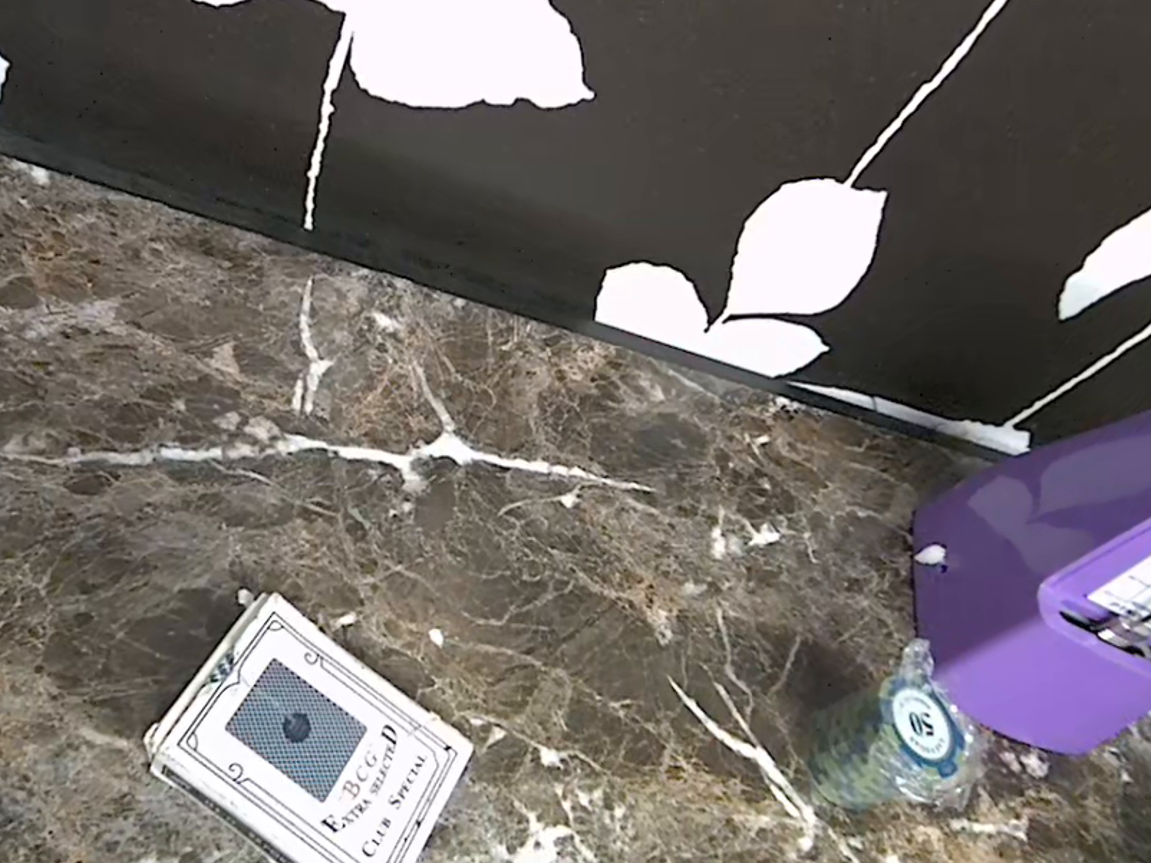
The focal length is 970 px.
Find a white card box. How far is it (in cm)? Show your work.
Location: (292, 740)
Edges: (201, 672), (425, 841)
Size in the image = √((425 - 201)² + (841 - 672)²) = 281 px
Physical size ≈ 9.1 cm
Distance = focal length · physical size / size in the image = 970 · 9.1 / 281 = 31.4 cm
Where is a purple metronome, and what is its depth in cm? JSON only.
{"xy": [1104, 549], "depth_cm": 40.1}
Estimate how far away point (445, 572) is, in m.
0.398
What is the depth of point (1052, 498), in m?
0.439
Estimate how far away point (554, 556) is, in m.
0.422
